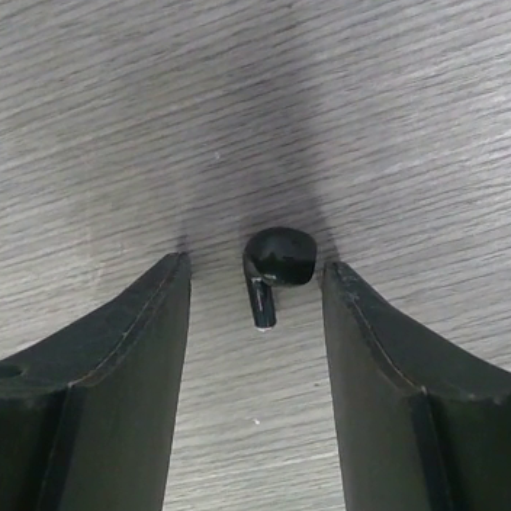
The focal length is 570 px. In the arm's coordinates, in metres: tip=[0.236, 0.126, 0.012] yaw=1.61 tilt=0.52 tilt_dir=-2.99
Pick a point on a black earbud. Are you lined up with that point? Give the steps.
Black earbud: pixel (280, 254)
Going straight down, the gripper lands at: (254, 278)
Offset right in the picture ≈ 0.006 m
Offset up in the picture ≈ 0.008 m
Picture right, in the arm's axes = (cos(yaw), sin(yaw)) = (cos(1.61), sin(1.61)) = (-0.039, 0.999)
Picture up, in the arm's axes = (-sin(yaw), cos(yaw)) = (-0.999, -0.039)
Move = offset right × picture right + offset up × picture up = 0.006 × (-0.039, 0.999) + 0.008 × (-0.999, -0.039) = (-0.008, 0.006) m
New position = tip + move = (0.236, 0.126) + (-0.008, 0.006) = (0.228, 0.132) m
Length of the move = √((-0.008)² + 0.006²) = 0.010 m
Lined up (within 0.02 m)? 0.010 < 0.02, so yes
